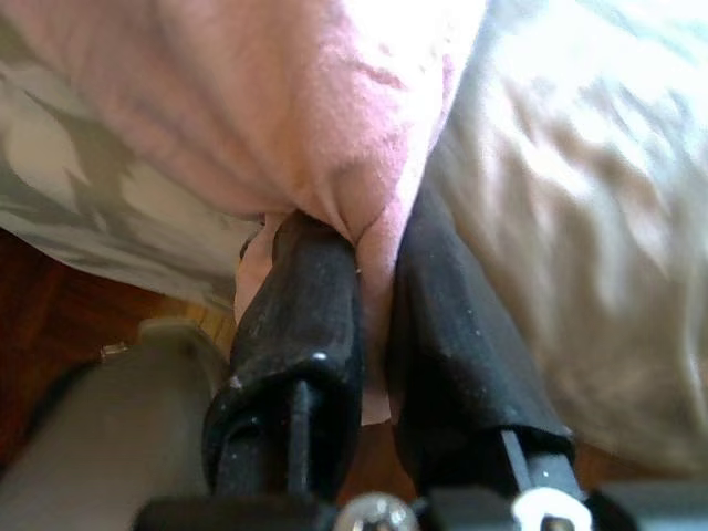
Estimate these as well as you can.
<question>Estimate, in the real 3D scene, the distance from point (38, 131) to point (511, 198).
A) 17.4 centimeters
B) 9.4 centimeters</question>
<answer>A</answer>
<question>Depth estimate for point (662, 56), please.
A) 10.6 centimeters
B) 18.4 centimeters</question>
<answer>B</answer>
<question>is point (511, 198) further away than 10 centimeters from cam
A) Yes
B) No</question>
<answer>A</answer>
<question>For my depth test, please say which of point (601, 303) and point (38, 131) is the farther object.
A) point (601, 303)
B) point (38, 131)</question>
<answer>A</answer>
<question>Depth of point (489, 188) from the viewer?
A) 17.4 centimeters
B) 36.6 centimeters
C) 25.2 centimeters</question>
<answer>A</answer>
